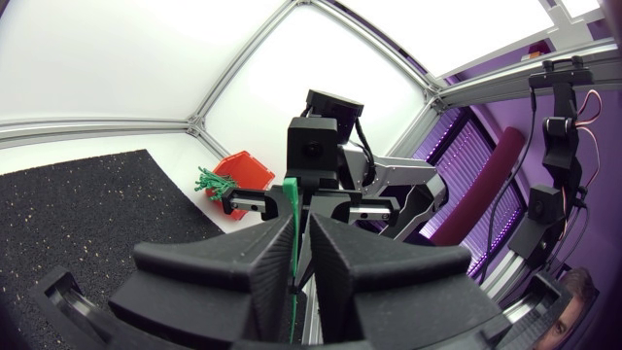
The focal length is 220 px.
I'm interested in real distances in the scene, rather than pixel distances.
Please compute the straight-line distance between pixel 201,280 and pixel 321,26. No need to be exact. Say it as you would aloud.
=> Nine hundred thirty-nine millimetres
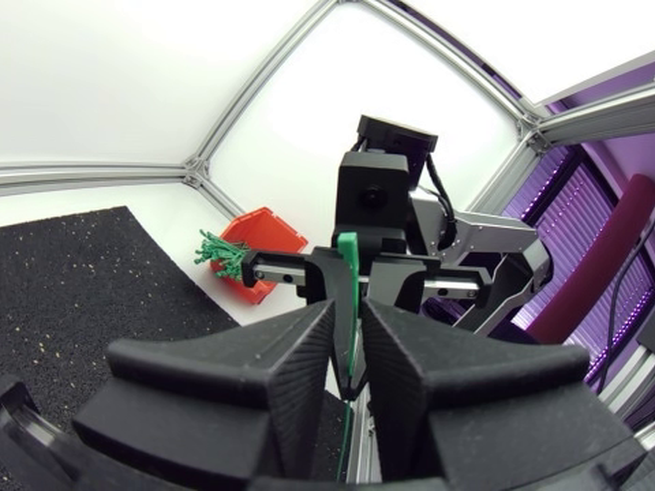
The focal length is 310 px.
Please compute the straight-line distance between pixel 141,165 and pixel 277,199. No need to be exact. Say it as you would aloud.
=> Three hundred ninety-four millimetres
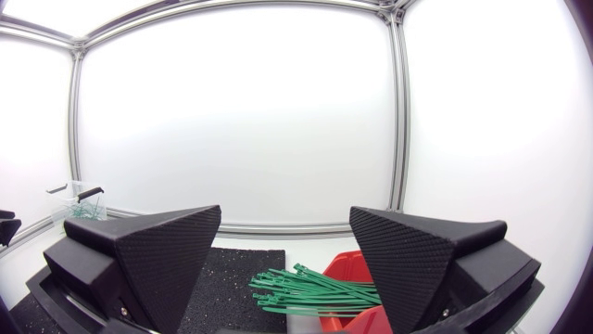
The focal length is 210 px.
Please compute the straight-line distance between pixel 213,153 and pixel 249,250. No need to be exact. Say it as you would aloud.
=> Three hundred eight millimetres
